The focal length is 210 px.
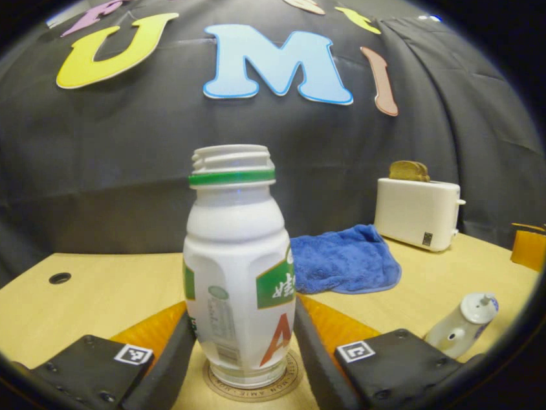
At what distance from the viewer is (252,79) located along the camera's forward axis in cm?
34.8

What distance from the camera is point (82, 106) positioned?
246 mm

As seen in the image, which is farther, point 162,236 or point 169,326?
point 162,236

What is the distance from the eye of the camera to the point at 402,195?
42.2cm

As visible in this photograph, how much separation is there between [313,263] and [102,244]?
17.57 inches

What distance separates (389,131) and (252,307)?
25.19 inches

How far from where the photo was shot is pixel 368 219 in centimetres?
54.8

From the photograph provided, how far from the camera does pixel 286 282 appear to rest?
91mm

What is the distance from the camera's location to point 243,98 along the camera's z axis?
35.4 cm

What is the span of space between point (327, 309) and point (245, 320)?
0.195 ft

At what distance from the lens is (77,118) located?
0.817 ft

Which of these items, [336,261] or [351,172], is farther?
[351,172]

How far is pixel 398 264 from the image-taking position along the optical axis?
0.306 meters

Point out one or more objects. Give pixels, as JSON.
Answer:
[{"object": "water bottle", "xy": [238, 276]}]

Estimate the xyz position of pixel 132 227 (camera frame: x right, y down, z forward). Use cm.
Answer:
(-28.6, 5.3, 34.7)

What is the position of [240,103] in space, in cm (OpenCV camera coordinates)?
(-5.6, -22.7, 35.5)

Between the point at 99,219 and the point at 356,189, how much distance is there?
617 mm

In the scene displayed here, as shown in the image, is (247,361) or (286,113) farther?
(286,113)
